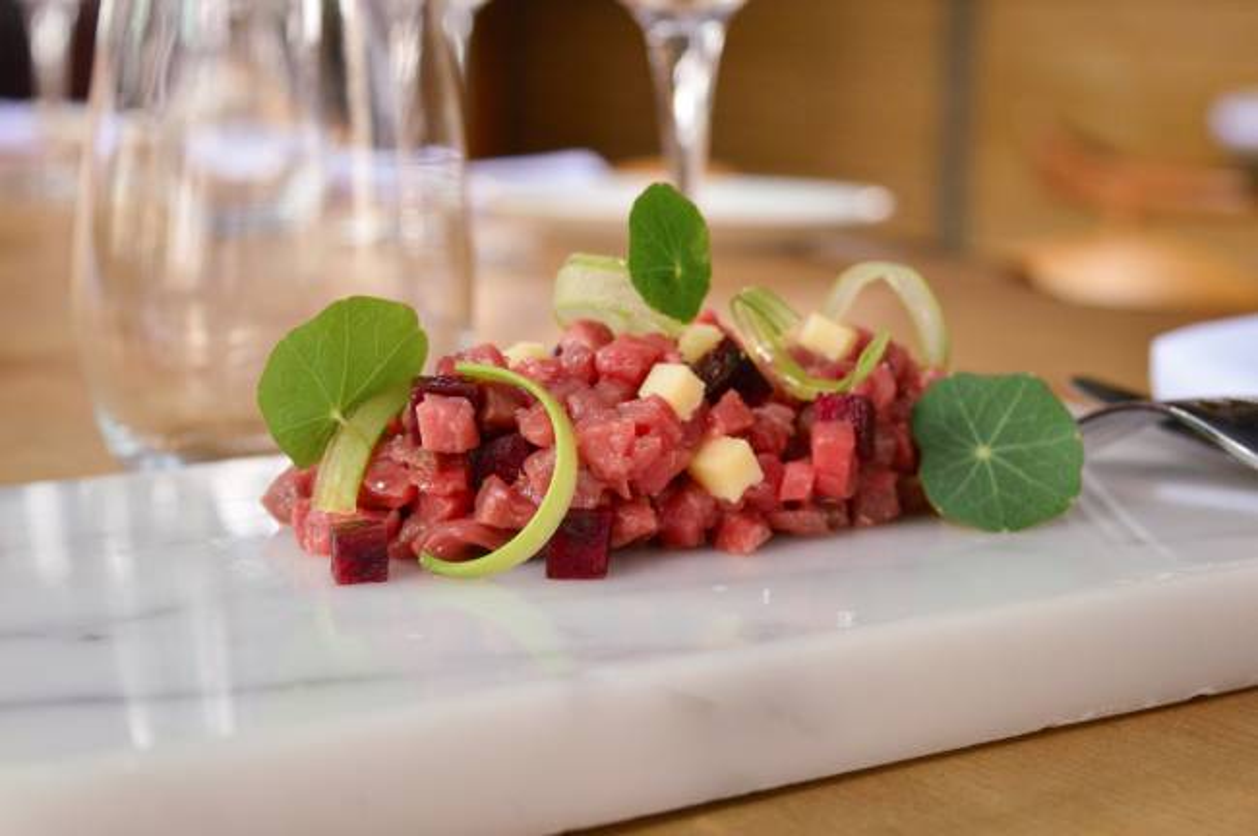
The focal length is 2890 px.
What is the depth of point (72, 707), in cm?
49.6
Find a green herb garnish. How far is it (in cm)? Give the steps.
Position in the image: (341, 389)
Endpoints: (314, 502), (378, 298)
Span in the image = √((378 - 314)² + (502 - 298)²) = 214 px
Real span ≈ 4.4 cm
Distance = focal length × real span / span in the image = 2890 × 4.4 / 214 = 59.4 cm
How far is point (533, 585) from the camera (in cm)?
56.3
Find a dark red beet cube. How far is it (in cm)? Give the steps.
Position in the image: (732, 374)
Endpoints: (699, 358), (767, 395)
Span in the image = √((767 - 699)² + (395 - 358)²) = 77 px
Real span ≈ 1.6 cm
Distance = focal length × real span / span in the image = 2890 × 1.6 / 77 = 60.1 cm
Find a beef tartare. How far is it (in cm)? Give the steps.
Position in the image: (635, 453)
Endpoints: (275, 482), (908, 430)
Span in the image = √((908 - 275)² + (482 - 430)²) = 635 px
Real span ≈ 12.9 cm
Distance = focal length × real span / span in the image = 2890 × 12.9 / 635 = 58.7 cm
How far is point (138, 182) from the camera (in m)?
0.733
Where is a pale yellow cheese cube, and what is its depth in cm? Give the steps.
Position in the image: (726, 467)
Endpoints: (691, 459), (763, 477)
Span in the image = √((763 - 691)² + (477 - 459)²) = 74 px
Real span ≈ 1.5 cm
Distance = focal length × real span / span in the image = 2890 × 1.5 / 74 = 58.6 cm
